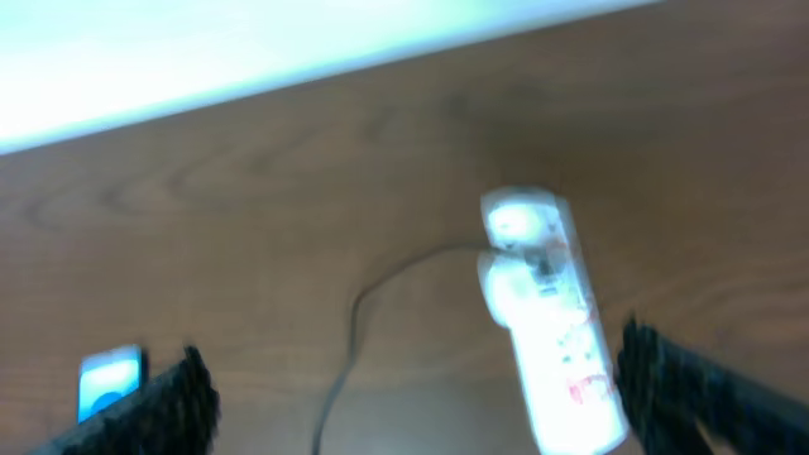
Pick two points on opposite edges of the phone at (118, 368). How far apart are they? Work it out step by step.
Physical span ~ 7.5 cm
Edges: (78, 393), (143, 354)
Apparent span = sqrt((143 - 78)**2 + (393 - 354)**2) = 76 px
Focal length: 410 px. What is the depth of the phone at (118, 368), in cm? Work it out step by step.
Depth = focal length * physical span / apparent span = 410 * 7.5 / 76 = 40.5 cm
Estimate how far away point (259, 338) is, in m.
0.400
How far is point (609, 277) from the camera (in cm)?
36.0
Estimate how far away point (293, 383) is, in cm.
38.1
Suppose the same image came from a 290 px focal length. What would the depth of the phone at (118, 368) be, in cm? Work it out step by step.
Depth = focal length * physical span / apparent span = 290 * 7.5 / 76 = 28.6 cm
